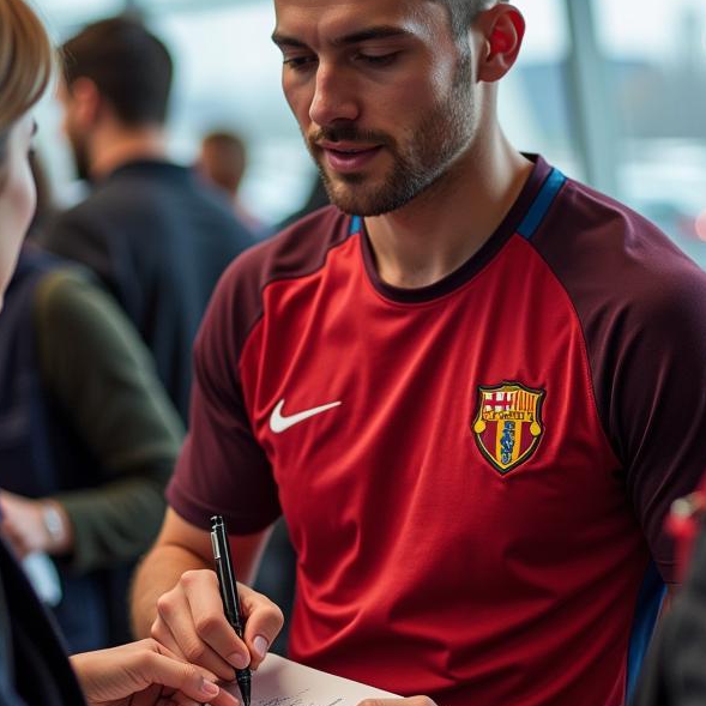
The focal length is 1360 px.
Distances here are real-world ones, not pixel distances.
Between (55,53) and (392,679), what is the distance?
0.87 meters

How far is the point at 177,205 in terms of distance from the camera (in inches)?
135

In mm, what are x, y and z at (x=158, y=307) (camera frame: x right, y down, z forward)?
(-470, -110, 3283)

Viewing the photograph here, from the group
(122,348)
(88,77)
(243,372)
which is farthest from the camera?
(88,77)

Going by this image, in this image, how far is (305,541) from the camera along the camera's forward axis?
180 cm

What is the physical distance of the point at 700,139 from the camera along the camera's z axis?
5886 mm

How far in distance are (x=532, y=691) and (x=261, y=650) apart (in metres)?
0.33

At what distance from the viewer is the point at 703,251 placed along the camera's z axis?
5792 millimetres

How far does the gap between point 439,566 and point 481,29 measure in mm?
745

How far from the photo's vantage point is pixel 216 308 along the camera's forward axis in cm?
195

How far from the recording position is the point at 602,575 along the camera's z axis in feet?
5.45

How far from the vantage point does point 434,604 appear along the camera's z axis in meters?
1.66

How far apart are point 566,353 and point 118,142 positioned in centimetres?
223

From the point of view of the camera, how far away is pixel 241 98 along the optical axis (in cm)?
753

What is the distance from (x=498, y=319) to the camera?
172 cm

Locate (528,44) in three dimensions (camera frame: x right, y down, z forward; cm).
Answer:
(76, -133, 590)

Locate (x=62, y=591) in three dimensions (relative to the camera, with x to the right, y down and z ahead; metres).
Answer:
(-0.58, 0.47, 2.70)

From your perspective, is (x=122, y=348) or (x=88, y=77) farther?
(x=88, y=77)

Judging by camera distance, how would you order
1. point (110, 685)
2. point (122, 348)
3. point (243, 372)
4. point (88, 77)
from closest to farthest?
point (110, 685) < point (243, 372) < point (122, 348) < point (88, 77)

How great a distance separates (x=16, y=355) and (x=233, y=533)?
78cm

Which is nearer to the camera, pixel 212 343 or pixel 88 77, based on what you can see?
pixel 212 343

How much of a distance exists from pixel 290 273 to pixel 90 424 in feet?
2.73
